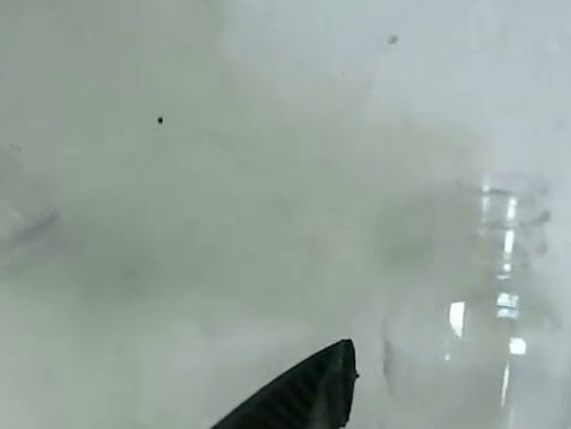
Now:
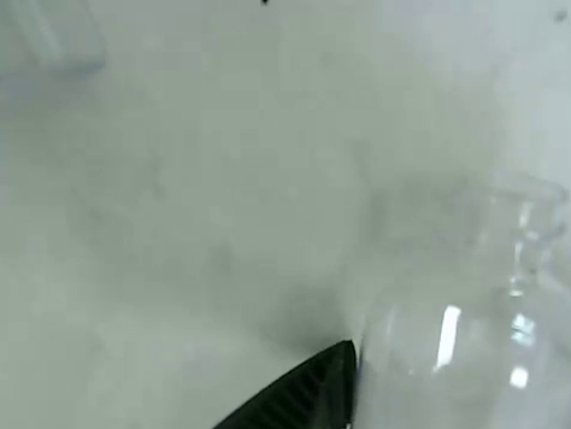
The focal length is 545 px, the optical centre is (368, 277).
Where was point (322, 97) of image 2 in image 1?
[236, 167]
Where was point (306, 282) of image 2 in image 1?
[288, 318]
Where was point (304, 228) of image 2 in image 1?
[267, 275]
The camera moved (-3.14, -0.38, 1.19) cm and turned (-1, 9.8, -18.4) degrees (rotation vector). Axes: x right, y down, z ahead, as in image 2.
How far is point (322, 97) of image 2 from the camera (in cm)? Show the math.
In image 1: (236, 167)
Lens distortion: small
Without the rotation = (236, 167) rotated by (1, -9.8, 18.4) degrees = (180, 98)
Disparity in x = 180 - 322 = -142 px
Pixels from centre = 180 - 368 = -188 px
Depth = (focal length * move right - pixels from centre * move ahead) / disparity = (545 * (-3.14) - (-188) * 1.19) / (-142) = (-1711.3 - (-223.72)) / (-142) = -1487.58 / (-142) = 10.5 cm
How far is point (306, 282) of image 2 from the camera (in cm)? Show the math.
In image 1: (288, 318)
Lens distortion: small
Without the rotation = (288, 318) rotated by (1, -9.8, 18.4) degrees = (183, 266)
Disparity in x = 183 - 306 = -123 px
Pixels from centre = 183 - 368 = -185 px
Depth = (focal length * move right - pixels from centre * move ahead) / disparity = (545 * (-3.14) - (-185) * 1.19) / (-123) = (-1711.3 - (-220.15)) / (-123) = -1491.15 / (-123) = 12.1 cm
